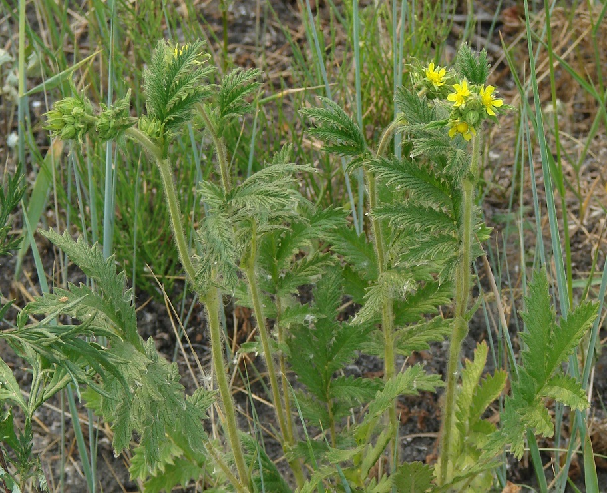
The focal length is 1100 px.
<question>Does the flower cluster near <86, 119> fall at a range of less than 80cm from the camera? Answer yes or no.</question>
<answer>yes</answer>
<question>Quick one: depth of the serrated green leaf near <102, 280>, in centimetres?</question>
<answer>approximately 54.7cm</answer>
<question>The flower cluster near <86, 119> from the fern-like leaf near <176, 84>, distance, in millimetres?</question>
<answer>approximately 51mm</answer>
